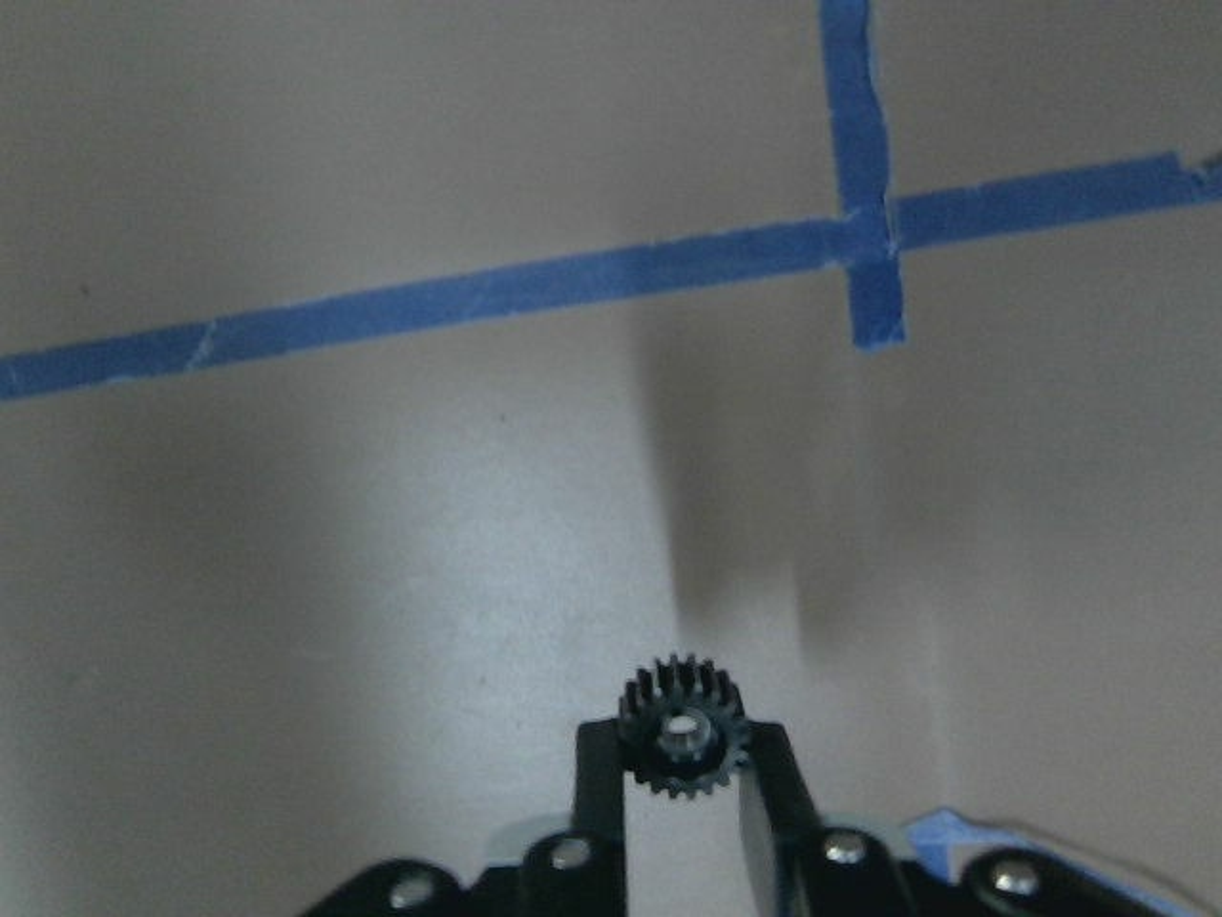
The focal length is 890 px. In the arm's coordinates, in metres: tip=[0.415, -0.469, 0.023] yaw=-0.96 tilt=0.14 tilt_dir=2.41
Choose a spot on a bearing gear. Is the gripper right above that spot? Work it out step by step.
Bearing gear: pixel (684, 730)
Going straight down, the gripper lands at: (680, 778)
Error right in the picture ≈ 0.002 m
Error up in the picture ≈ 0.011 m
Picture right, in the arm's axes = (cos(yaw), sin(yaw)) = (cos(-0.96), sin(-0.96)) = (0.574, -0.819)
Picture up, in the arm's axes = (-sin(yaw), cos(yaw)) = (0.819, 0.574)
Move = error right * picture right + error up * picture up = 0.002 * (0.574, -0.819) + 0.011 * (0.819, 0.574) = (0.010, 0.005) m
New position = tip + move = (0.415, -0.469) + (0.010, 0.005) = (0.425, -0.464) m
Length of the move = sqrt(0.010^2 + 0.005^2) = 0.011 m
Lined up (within 0.02 m)? 0.011 < 0.02, so yes
